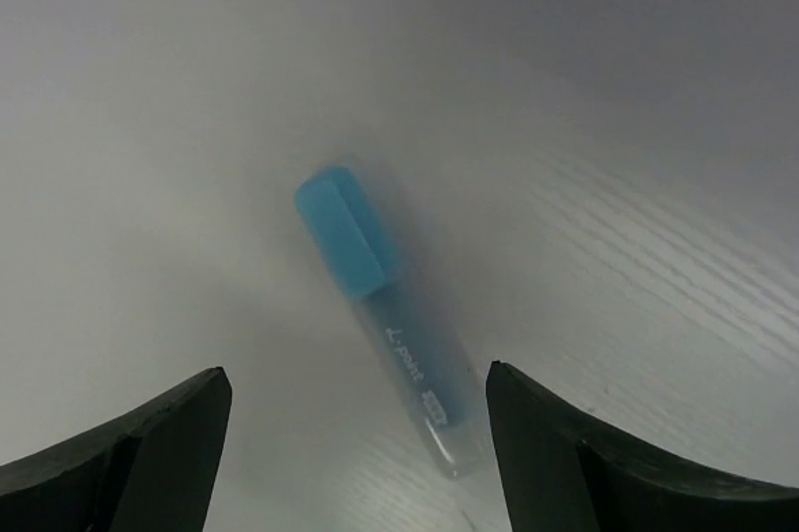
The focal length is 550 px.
The light-blue-capped marker near (424, 356) — how long is it?
close to 12.2 cm
I need the width of the light-blue-capped marker near (424, 356).
I'd estimate 2.3 cm.
